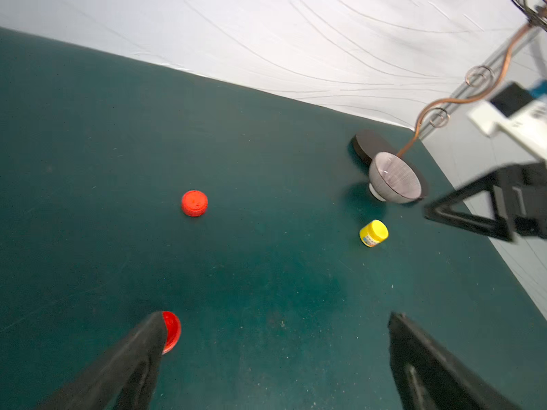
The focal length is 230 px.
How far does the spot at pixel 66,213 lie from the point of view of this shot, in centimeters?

26.2 cm

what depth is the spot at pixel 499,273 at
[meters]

0.497 m

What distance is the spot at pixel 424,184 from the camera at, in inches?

21.7 in

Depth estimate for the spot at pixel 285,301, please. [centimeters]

29.9 cm

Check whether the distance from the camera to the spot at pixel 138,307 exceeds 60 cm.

no

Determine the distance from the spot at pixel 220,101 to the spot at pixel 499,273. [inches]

27.3 in

